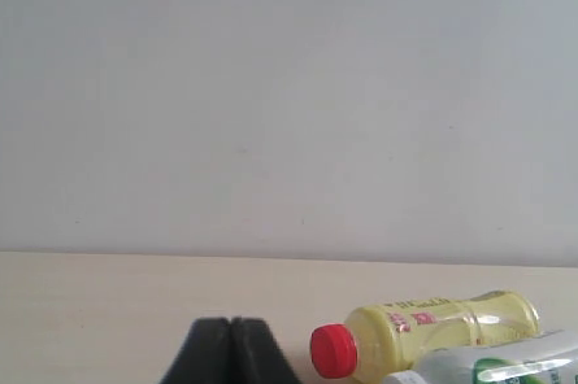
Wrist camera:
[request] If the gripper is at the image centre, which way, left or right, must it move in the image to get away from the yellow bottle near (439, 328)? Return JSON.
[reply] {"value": "left"}
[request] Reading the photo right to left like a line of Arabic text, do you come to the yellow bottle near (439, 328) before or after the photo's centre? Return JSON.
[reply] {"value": "before"}
